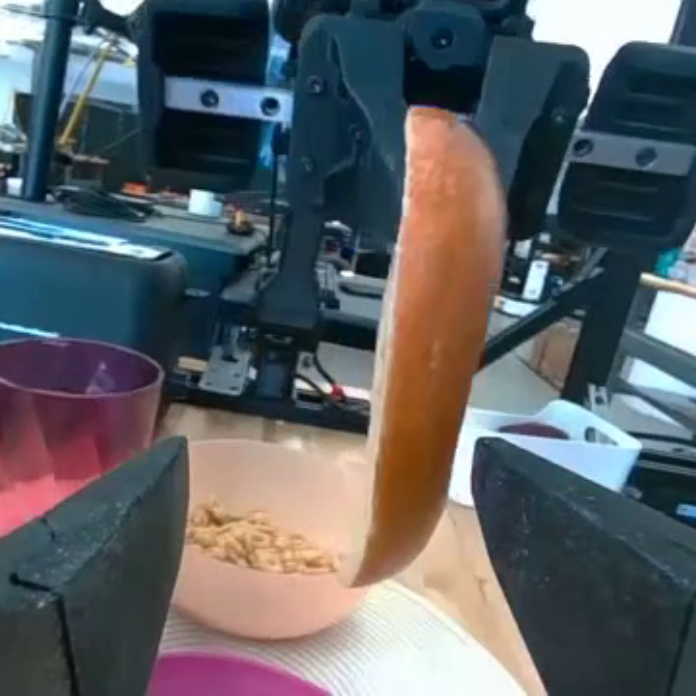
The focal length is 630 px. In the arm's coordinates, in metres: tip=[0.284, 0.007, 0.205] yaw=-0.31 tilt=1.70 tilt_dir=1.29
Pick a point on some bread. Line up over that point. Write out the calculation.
Bread: at (437, 331)
Going straight down, the gripper lands at: (334, 463)
Gap right in the image ≈ 0.012 m
Gap up in the image ≈ -0.004 m
Image right, in the arm's axes = (cos(yaw), sin(yaw)) = (cos(-0.31), sin(-0.31)) = (0.952, -0.305)
Image up, in the arm's axes = (-sin(yaw), cos(yaw)) = (0.305, 0.952)
Move = gap right * image right + gap up * image up = 0.012 * (0.952, -0.305) + (-0.004) * (0.305, 0.952) = (0.010, -0.007) m
Goal = tip + move = (0.284, 0.007) + (0.010, -0.007) = (0.294, 0.000) m
Length of the move = sqrt(0.010^2 + (-0.007)^2) = 0.012 m
Lined up already (within 0.02 m)? 0.012 < 0.02, so yes
